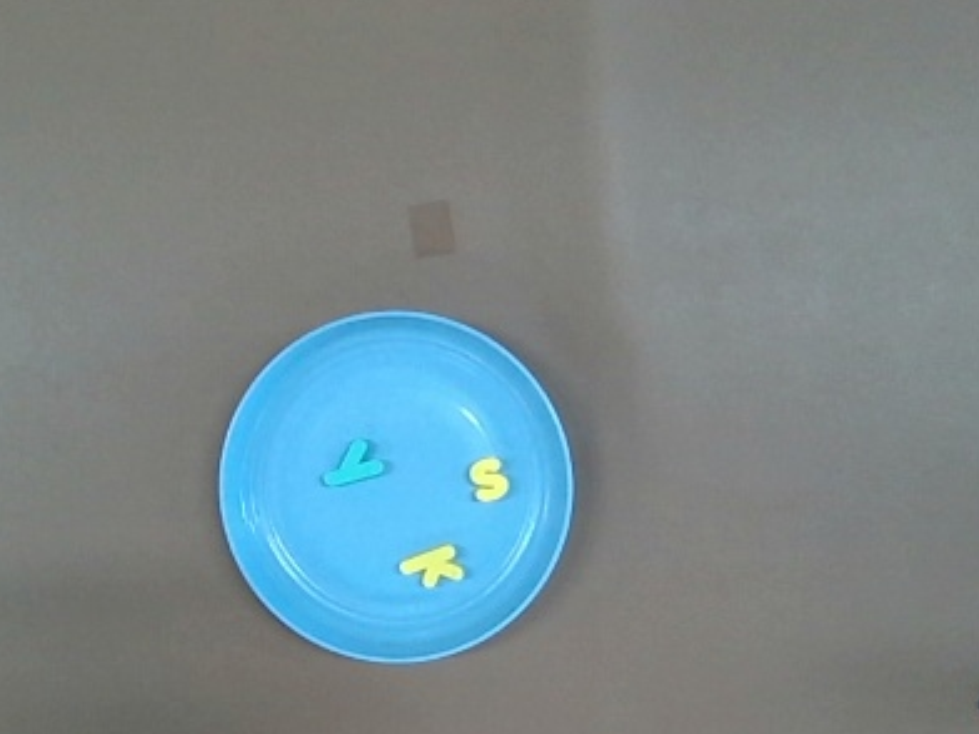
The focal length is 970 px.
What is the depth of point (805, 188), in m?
0.54
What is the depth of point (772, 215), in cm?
54.1
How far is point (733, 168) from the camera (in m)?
0.54
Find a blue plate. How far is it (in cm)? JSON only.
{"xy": [308, 580], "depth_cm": 56.5}
